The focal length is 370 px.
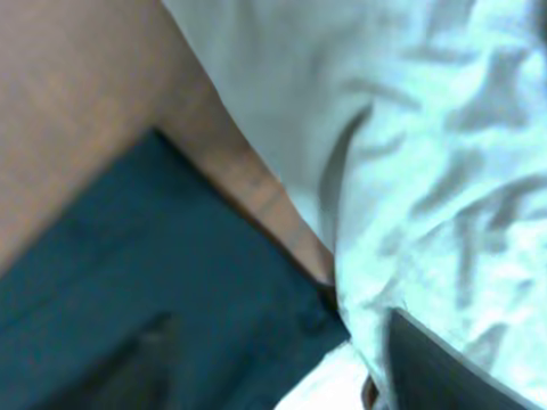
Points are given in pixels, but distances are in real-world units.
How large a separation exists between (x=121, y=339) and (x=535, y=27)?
20.9cm

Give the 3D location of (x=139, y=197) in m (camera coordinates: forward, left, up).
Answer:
(0.173, 0.062, 0.003)

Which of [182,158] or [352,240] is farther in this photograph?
[182,158]

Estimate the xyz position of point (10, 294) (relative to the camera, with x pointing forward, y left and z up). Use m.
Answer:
(0.175, 0.125, -0.043)

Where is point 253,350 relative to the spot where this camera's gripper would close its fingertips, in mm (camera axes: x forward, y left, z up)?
(81, 10, -35)

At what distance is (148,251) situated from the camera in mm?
174

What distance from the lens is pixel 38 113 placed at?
17.0 centimetres

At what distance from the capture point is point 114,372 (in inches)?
2.48

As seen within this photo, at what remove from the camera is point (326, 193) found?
143 millimetres

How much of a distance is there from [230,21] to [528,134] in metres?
0.118

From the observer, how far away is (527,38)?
0.123 meters

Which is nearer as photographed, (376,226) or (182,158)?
(376,226)

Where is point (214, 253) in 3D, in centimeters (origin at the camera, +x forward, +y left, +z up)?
(17.4, 2.7, -2.3)

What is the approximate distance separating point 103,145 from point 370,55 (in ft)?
0.404

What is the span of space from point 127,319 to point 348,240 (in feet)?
0.367

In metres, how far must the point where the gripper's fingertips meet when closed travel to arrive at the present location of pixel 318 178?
0.068

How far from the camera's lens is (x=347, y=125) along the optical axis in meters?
0.134

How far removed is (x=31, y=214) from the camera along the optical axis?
173 mm

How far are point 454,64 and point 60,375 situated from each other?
0.218 metres

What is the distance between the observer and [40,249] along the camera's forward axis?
17.4cm

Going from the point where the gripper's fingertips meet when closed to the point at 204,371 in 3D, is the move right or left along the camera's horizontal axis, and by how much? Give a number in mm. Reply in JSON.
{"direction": "left", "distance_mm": 34}

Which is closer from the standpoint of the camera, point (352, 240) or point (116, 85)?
point (352, 240)

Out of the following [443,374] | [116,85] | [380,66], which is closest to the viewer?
[443,374]

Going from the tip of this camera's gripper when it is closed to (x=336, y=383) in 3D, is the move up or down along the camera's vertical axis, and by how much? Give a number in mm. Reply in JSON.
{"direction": "down", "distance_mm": 51}

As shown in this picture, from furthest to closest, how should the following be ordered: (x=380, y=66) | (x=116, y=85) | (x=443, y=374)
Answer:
1. (x=116, y=85)
2. (x=380, y=66)
3. (x=443, y=374)

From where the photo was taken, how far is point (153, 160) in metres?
0.171
